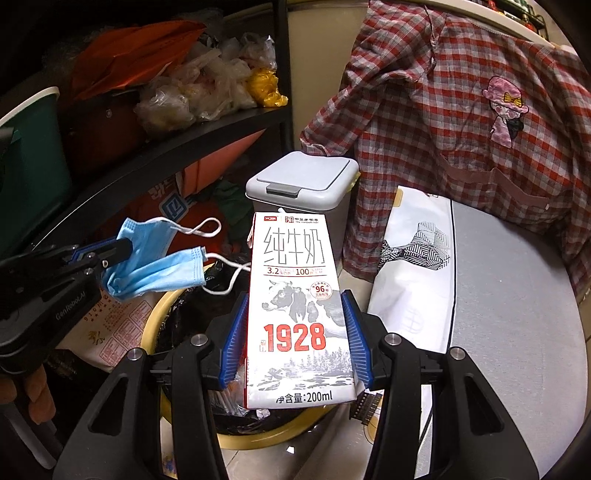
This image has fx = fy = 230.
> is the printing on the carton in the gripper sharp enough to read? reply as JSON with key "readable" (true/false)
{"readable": true}
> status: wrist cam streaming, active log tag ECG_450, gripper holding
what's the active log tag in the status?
It's ECG_450
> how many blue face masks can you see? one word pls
One
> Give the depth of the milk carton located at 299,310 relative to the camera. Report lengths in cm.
11 cm.
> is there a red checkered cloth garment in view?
Yes, a red checkered garment is hanging at the upper right.
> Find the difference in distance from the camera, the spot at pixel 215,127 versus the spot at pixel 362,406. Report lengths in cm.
19 cm.
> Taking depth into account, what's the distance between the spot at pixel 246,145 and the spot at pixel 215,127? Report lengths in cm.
15 cm.
